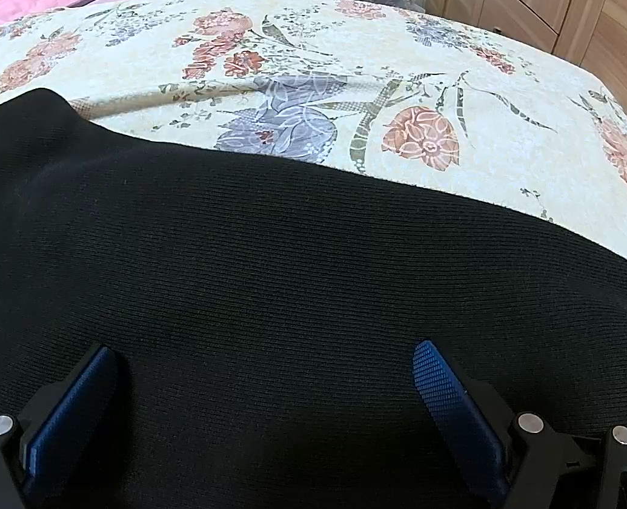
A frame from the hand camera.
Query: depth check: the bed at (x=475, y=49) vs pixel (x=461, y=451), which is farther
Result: bed at (x=475, y=49)
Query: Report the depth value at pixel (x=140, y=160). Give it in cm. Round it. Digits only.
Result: 13
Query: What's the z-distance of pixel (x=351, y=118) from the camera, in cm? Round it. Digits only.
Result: 21
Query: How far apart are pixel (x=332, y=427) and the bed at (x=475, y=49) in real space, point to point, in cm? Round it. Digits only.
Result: 34
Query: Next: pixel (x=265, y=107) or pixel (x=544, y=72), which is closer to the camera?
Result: pixel (x=265, y=107)
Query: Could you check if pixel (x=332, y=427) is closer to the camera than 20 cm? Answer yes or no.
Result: Yes
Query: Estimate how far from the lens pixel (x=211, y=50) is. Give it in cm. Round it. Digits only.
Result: 25
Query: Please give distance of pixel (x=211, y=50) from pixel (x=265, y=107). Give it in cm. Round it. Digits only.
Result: 9
